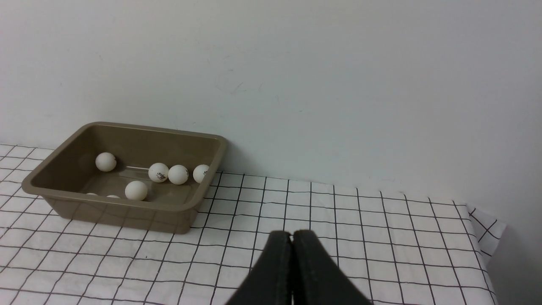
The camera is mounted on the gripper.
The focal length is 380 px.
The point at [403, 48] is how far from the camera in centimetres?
61.7 centimetres

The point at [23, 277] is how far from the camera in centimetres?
59.2 centimetres

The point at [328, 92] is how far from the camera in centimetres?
68.3 centimetres

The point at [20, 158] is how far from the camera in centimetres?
84.6 centimetres

